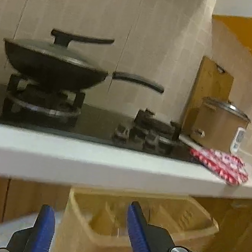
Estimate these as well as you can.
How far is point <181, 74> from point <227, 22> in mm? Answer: 434 mm
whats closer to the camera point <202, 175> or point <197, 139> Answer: point <202, 175>
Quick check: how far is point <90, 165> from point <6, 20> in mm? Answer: 683 mm
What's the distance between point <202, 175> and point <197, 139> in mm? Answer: 511 mm
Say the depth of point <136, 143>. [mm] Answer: 599 mm
